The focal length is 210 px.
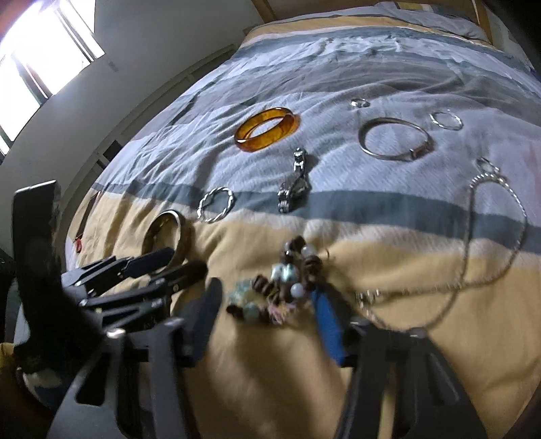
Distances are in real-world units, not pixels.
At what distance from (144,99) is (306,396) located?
1591 millimetres

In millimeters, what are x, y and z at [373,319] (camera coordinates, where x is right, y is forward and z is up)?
(52, 86, -46)

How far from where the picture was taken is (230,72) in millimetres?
569

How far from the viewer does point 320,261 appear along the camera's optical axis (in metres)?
0.106

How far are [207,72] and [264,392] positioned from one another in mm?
1959

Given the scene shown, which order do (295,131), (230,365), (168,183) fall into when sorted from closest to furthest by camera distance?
1. (230,365)
2. (295,131)
3. (168,183)

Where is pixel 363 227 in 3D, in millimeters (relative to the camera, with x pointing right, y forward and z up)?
(59, 118, 0)

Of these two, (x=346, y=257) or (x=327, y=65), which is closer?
(x=346, y=257)

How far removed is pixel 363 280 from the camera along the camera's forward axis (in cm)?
10.0

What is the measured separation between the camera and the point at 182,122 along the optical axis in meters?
0.405

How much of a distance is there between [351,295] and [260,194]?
111 millimetres

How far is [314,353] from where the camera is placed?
0.291 ft

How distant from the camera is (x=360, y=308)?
9.2 centimetres

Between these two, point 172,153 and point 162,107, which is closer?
point 172,153

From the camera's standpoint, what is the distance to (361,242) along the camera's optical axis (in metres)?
0.113

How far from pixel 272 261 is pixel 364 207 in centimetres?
7.0

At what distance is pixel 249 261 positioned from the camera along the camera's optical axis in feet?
0.459
